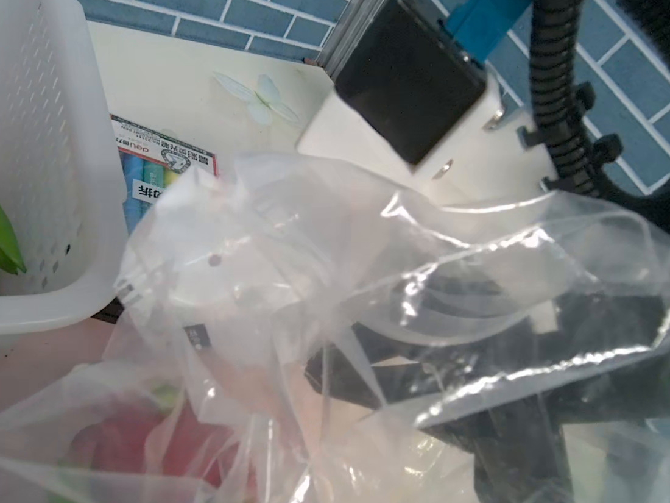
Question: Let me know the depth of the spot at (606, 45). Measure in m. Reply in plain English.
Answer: The z-distance from the camera to the spot at (606, 45) is 0.527 metres.

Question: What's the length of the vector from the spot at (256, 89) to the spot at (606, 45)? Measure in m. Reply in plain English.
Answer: From the spot at (256, 89) to the spot at (606, 45) it is 0.422 metres.

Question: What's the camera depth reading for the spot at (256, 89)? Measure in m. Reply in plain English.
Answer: Along the camera's viewing axis, the spot at (256, 89) is 0.540 metres out.

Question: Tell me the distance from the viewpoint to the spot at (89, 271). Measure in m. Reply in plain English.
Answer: The distance from the camera to the spot at (89, 271) is 0.158 metres.

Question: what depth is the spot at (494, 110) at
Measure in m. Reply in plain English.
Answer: Along the camera's viewing axis, the spot at (494, 110) is 0.104 metres out.

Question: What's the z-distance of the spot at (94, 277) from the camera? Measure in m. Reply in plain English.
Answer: The spot at (94, 277) is at a depth of 0.157 metres.

